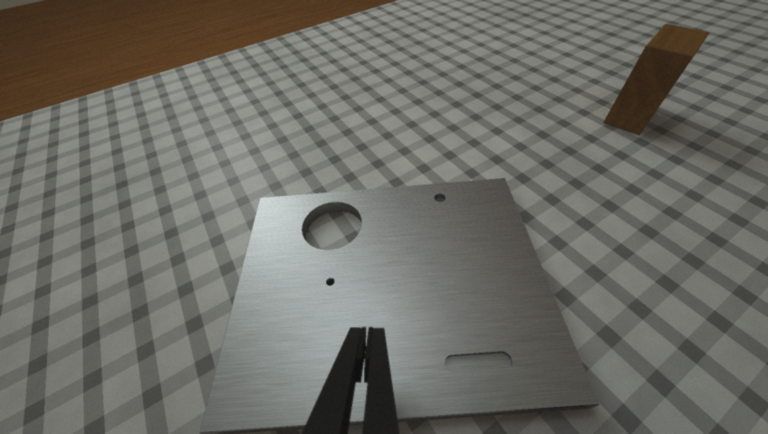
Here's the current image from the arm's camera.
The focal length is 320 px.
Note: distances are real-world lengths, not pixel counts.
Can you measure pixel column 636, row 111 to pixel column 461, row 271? approximately 23.9 centimeters
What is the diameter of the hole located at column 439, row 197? approximately 0.9 centimeters
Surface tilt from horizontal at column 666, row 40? approximately 0 degrees
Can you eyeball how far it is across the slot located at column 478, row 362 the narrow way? approximately 1.0 centimeters
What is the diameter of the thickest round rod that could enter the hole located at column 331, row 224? approximately 4.6 centimeters
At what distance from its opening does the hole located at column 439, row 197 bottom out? approximately 0.5 centimeters
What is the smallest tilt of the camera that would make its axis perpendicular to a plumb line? approximately 51 degrees
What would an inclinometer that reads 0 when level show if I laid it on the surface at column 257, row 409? approximately 0 degrees
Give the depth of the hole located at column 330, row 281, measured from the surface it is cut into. approximately 0.8 centimeters
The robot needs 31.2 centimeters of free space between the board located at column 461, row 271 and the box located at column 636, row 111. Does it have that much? no
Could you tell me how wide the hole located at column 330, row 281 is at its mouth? approximately 0.6 centimeters
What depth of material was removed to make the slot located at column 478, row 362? approximately 0.3 centimeters
